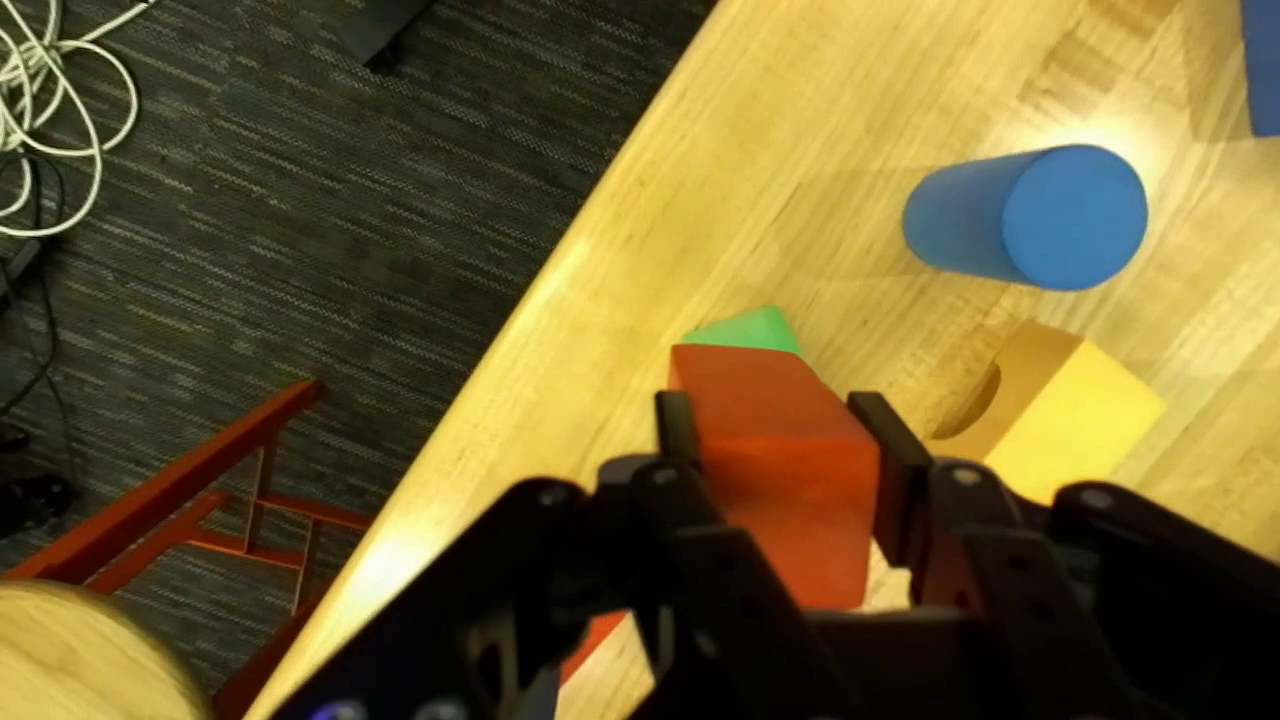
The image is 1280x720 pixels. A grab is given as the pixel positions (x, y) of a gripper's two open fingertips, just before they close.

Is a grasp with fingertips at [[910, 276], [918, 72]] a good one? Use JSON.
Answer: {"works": false, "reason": "slips"}

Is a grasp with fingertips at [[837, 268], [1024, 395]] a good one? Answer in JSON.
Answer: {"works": false, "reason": "misses"}

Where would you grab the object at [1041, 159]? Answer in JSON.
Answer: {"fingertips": [[1004, 314], [1029, 114]]}

